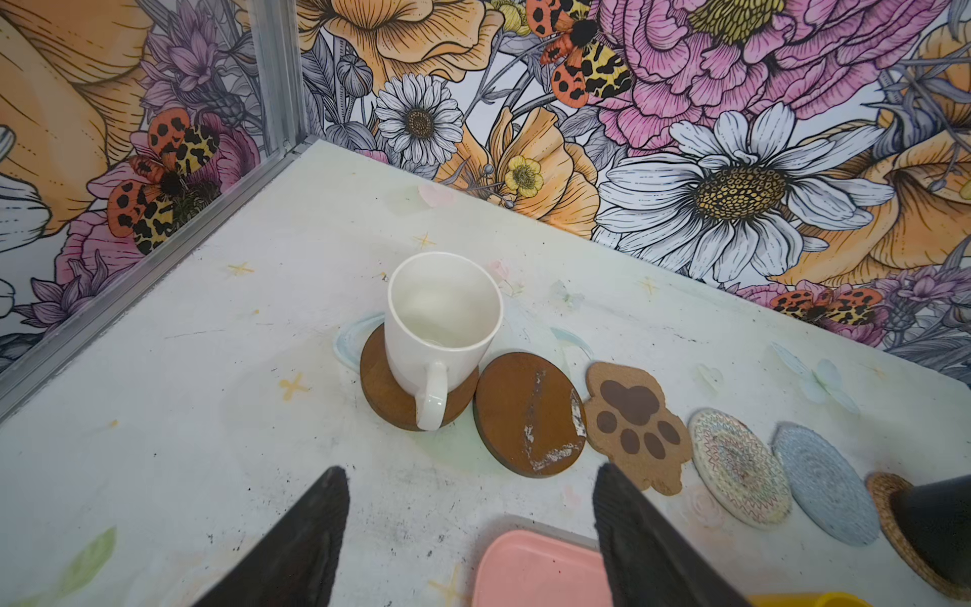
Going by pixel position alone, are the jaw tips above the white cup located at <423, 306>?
No
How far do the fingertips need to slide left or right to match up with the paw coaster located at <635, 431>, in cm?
Right by 16.3 centimeters
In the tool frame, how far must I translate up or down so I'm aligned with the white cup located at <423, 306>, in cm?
Down by 5.0 centimeters
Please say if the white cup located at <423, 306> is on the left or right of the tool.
Left
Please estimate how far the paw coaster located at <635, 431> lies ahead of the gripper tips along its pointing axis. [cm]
17.9 centimeters
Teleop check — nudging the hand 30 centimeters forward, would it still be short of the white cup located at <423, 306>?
No
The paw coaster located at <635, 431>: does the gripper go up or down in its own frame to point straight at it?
Down
